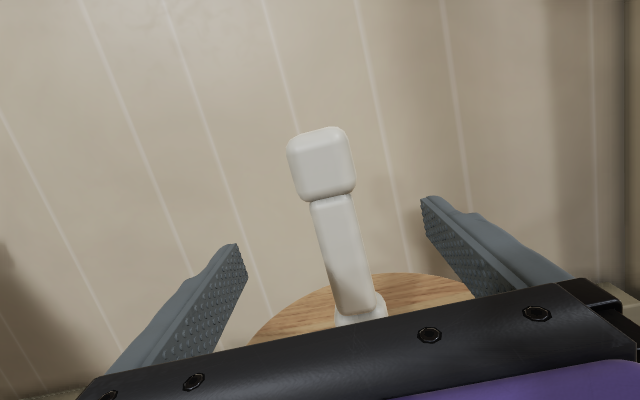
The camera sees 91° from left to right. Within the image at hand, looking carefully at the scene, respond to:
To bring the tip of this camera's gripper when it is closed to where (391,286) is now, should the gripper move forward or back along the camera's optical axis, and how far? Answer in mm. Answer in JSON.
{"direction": "forward", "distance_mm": 209}

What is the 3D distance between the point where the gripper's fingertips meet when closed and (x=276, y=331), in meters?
0.229

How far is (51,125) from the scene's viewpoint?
53.1 cm

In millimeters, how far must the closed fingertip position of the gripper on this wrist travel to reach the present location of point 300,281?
437

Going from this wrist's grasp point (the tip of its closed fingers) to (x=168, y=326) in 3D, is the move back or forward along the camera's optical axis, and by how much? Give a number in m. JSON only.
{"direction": "back", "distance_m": 0.071}

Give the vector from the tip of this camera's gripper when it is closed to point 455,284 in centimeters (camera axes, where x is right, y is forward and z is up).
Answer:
(14.9, 17.8, -7.4)

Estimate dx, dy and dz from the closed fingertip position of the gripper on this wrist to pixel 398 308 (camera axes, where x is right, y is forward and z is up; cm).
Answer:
(8.1, 16.7, -9.8)

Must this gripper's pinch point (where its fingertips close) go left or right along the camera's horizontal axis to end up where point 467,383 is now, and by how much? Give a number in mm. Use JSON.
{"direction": "right", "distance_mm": 18}

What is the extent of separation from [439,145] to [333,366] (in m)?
0.516

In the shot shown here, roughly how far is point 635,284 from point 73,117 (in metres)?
1.012

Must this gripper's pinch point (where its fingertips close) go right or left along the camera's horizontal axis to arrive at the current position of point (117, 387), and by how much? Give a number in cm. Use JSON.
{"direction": "left", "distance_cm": 5.3}

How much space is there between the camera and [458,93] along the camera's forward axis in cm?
50.0

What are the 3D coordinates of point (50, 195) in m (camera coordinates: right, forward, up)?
(-0.483, 0.566, 0.008)

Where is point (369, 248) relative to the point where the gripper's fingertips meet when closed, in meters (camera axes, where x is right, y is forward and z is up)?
(0.084, 0.393, -0.065)

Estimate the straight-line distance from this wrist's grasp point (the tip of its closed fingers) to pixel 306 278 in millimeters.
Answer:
433

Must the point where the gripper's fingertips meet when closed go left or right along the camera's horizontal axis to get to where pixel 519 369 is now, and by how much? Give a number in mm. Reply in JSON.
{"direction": "right", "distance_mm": 27}

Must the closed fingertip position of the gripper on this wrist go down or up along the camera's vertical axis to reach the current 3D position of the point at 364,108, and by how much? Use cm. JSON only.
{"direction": "up", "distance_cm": 17.1}

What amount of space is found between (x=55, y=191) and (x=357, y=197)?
0.538m

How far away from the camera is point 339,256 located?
25.4cm

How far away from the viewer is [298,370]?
0.206 feet
